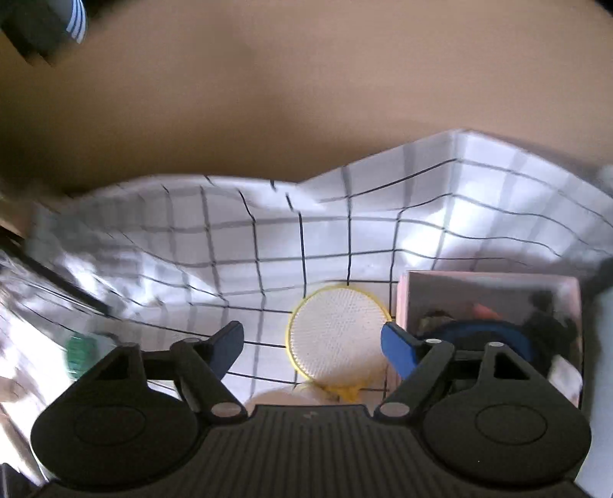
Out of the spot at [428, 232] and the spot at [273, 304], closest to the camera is the spot at [428, 232].
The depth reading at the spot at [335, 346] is 28 cm.
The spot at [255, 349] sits 30 cm from the camera.
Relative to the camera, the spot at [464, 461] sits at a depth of 4 cm.
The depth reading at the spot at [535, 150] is 15 cm.
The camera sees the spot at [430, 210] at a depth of 24 cm.
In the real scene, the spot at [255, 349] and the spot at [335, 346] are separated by 9 cm, point to point.
